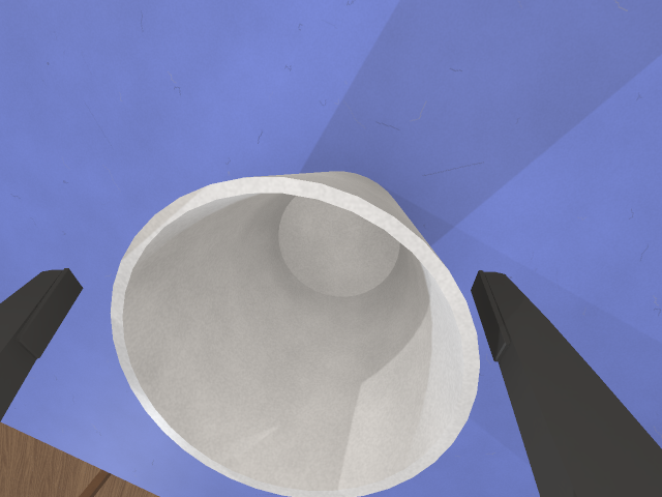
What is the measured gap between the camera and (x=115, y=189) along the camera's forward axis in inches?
6.80

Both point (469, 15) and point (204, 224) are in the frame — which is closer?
point (204, 224)

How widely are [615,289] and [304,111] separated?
5.61 inches

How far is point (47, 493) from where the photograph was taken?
165.4cm

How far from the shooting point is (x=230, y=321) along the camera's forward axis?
12.6 cm

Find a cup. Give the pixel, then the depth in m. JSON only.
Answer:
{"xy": [296, 334], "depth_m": 0.144}

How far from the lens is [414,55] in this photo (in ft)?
0.44

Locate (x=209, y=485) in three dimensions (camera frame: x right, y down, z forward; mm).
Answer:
(-75, 146, 233)

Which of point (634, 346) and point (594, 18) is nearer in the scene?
point (594, 18)

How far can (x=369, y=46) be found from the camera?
5.33 inches

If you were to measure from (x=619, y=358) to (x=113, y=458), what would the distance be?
28.6 centimetres

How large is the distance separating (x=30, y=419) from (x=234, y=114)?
24.0 centimetres

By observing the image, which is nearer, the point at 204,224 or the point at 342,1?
the point at 204,224

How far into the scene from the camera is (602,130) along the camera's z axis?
132 mm

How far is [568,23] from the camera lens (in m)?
0.12

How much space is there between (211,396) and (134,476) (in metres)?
0.19

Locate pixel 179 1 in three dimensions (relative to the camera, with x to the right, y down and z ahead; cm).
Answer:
(-5.7, -9.2, 14.1)

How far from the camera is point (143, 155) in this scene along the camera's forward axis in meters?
0.17
